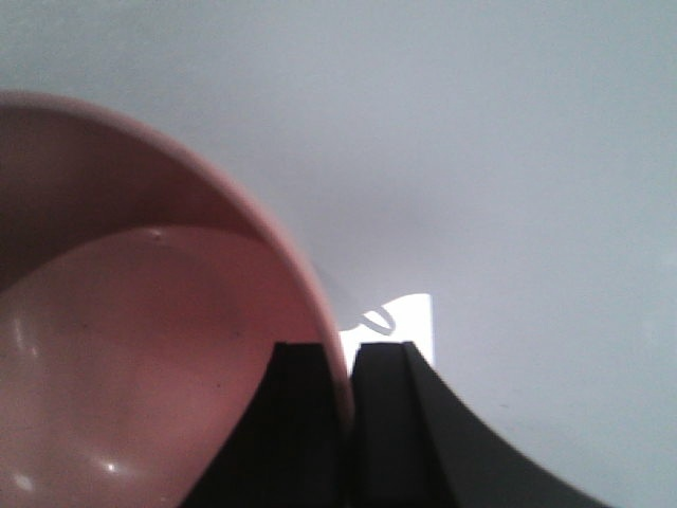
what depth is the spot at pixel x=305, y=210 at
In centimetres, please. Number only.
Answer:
17.7
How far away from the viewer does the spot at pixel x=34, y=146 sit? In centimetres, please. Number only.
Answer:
12.5
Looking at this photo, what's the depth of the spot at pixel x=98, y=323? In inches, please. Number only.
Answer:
6.3
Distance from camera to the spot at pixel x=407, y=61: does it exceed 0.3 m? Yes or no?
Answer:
No.
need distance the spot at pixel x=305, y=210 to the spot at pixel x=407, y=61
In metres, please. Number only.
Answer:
0.061
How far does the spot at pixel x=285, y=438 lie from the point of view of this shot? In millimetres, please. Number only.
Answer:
79
